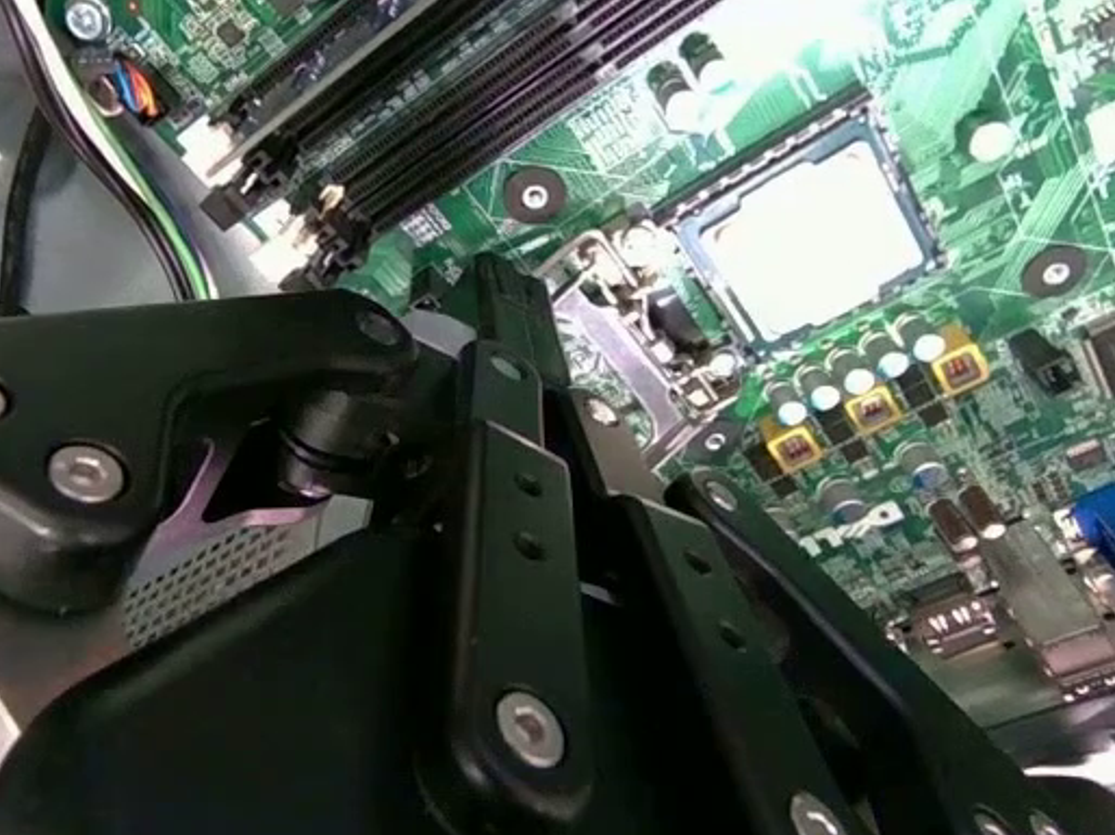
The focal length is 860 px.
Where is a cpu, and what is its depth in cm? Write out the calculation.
Location: (818, 239)
Edge pixels: (727, 285), (894, 202)
Size in pixels = √((894 - 727)² + (285 - 202)²) = 186 px
Actual size ≈ 3.3 cm
Distance = focal length × actual size / size in pixels = 860 × 3.3 / 186 = 15.3 cm
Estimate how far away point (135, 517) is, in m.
0.071
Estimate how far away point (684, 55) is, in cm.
14.8
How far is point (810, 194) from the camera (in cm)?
15.6
